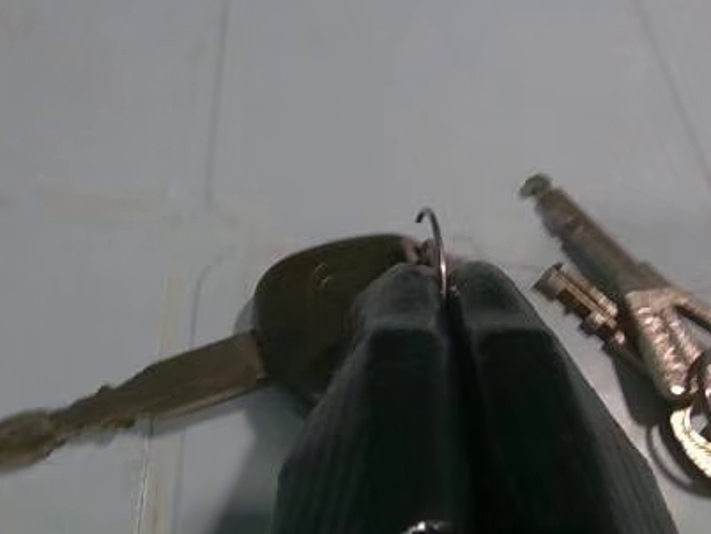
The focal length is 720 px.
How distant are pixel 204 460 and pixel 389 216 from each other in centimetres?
6.0

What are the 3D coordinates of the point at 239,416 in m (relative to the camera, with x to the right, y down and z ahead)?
(-0.019, 0.025, 0.121)

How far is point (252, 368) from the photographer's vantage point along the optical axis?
0.122m

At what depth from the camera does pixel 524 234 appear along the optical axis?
14.7 cm

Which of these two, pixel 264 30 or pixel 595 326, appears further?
pixel 264 30

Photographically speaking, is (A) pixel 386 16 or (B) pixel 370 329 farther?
(A) pixel 386 16

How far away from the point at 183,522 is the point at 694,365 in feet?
0.297

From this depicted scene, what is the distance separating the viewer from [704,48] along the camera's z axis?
0.194m

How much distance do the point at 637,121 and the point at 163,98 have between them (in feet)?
0.367

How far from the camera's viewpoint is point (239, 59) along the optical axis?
0.169 meters

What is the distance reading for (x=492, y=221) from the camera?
0.148 m

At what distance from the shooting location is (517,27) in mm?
189

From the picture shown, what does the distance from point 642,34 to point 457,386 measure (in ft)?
0.524

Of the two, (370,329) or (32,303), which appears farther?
(32,303)

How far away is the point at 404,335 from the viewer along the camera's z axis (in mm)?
75

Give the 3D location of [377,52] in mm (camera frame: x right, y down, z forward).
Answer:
(5, -53, 176)

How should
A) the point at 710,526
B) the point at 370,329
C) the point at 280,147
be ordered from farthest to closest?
the point at 280,147, the point at 710,526, the point at 370,329

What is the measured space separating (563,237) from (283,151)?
61 millimetres

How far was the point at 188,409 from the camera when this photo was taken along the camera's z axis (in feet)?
0.391

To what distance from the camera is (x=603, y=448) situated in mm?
64

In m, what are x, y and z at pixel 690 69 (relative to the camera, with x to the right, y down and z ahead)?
(0.089, -0.053, 0.188)

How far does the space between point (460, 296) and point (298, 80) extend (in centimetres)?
9.2

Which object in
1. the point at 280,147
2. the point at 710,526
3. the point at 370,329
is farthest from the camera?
the point at 280,147
